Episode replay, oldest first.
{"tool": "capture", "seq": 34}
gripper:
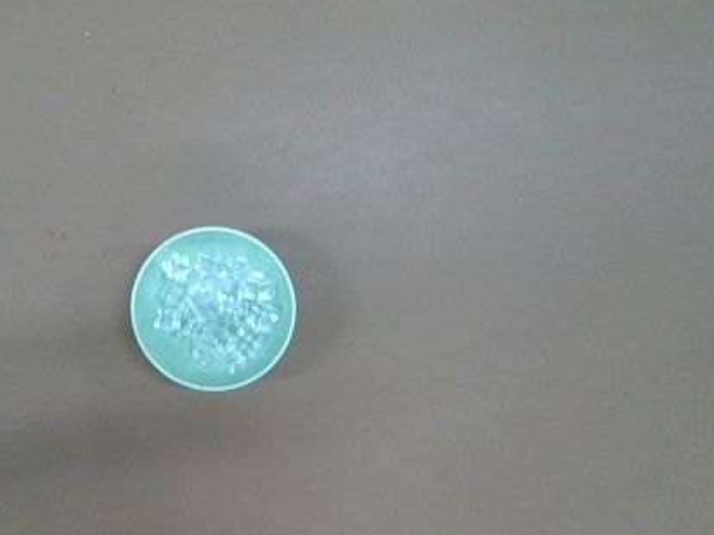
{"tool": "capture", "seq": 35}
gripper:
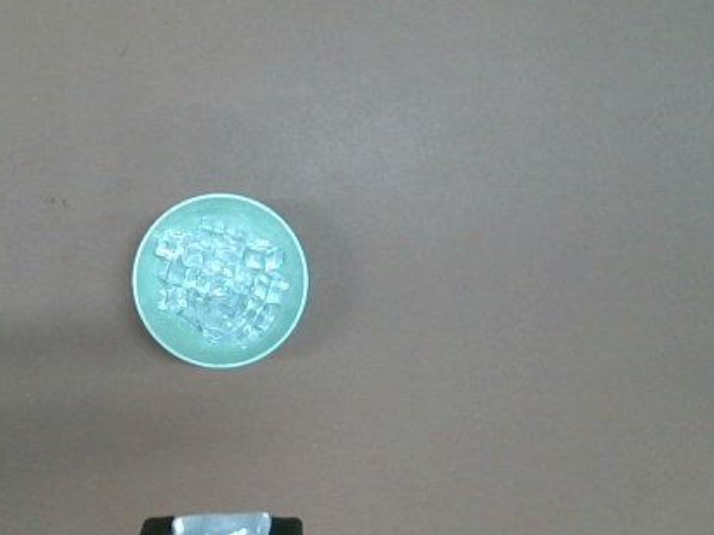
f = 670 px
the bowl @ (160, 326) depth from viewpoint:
53.2 centimeters
